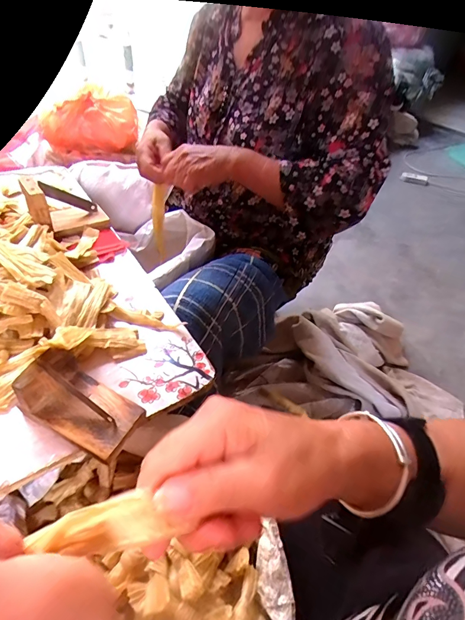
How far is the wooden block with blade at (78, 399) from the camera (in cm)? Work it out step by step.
Edges: (21, 372), (120, 448)
Real size ≈ 11.8 cm
Apparent size = √((120 − 21)² + (448 − 372)²) = 125 px
Focal length ≈ 370 px
Distance from the camera = focal length × real size / apparent size = 370 × 11.8 / 125 = 34.9 cm
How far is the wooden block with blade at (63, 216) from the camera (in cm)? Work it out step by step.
Edges: (19, 184), (109, 225)
Real size ≈ 14.9 cm
Apparent size = √((109 − 19)² + (225 − 184)²) = 99 px
Distance from the camera = focal length × real size / apparent size = 370 × 14.9 / 99 = 55.7 cm
